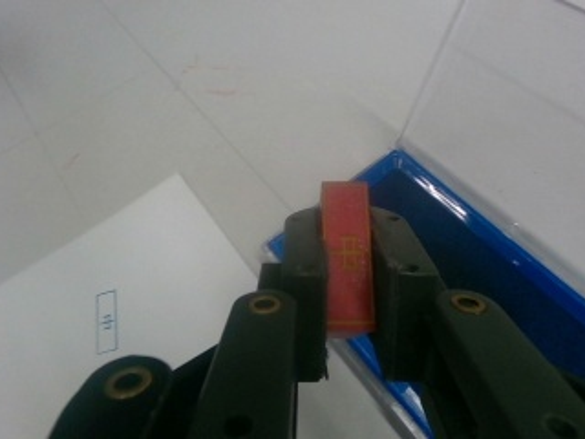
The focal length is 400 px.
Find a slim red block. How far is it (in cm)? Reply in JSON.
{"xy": [346, 255], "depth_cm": 9.0}
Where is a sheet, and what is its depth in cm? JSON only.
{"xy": [94, 321], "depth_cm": 18.9}
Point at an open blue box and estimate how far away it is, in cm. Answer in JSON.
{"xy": [503, 293], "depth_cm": 16.0}
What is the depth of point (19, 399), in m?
0.175
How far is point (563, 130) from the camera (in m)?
0.213
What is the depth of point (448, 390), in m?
0.065
